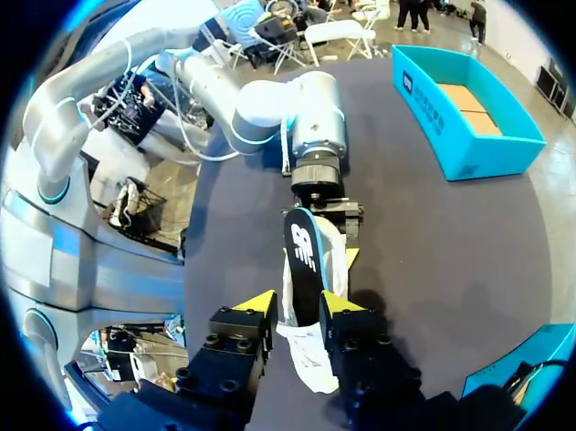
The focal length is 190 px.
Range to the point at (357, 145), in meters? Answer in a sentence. The point at (357, 145) appears at a camera distance of 0.387 m.
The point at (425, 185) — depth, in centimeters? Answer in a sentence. The distance from the camera to the point at (425, 185) is 30.2 cm.
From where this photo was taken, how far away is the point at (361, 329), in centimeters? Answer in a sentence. The camera sees the point at (361, 329) at a depth of 7.1 cm.
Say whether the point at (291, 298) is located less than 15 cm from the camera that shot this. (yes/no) No.
